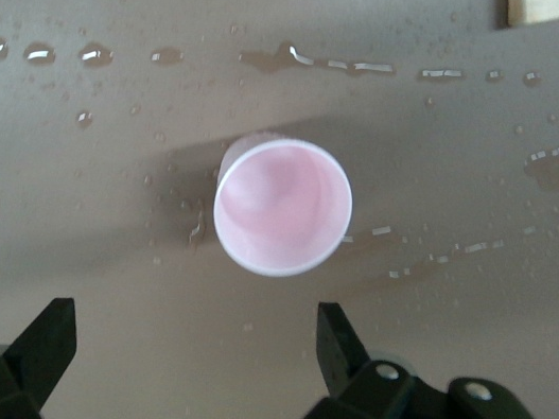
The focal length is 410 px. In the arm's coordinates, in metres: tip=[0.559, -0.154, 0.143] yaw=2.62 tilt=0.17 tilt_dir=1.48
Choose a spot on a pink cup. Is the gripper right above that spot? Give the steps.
Pink cup: at (284, 191)
Spot straight below the gripper: (194, 205)
Error right in the picture ≈ 0.066 m
Error up in the picture ≈ 0.010 m
Picture right, in the arm's axes = (cos(yaw), sin(yaw)) = (cos(2.62), sin(2.62)) = (-0.867, 0.498)
Picture up, in the arm's axes = (-sin(yaw), cos(yaw)) = (-0.498, -0.867)
Move = error right × picture right + error up × picture up = 0.066 × (-0.867, 0.498) + 0.010 × (-0.498, -0.867) = (-0.062, 0.024) m
Target = tip + move = (0.559, -0.154) + (-0.062, 0.024) = (0.497, -0.130) m
Distance to move = √((-0.062)² + 0.024²) = 0.066 m
Lined up (within 0.02 m)? 0.066 ≥ 0.02, so no
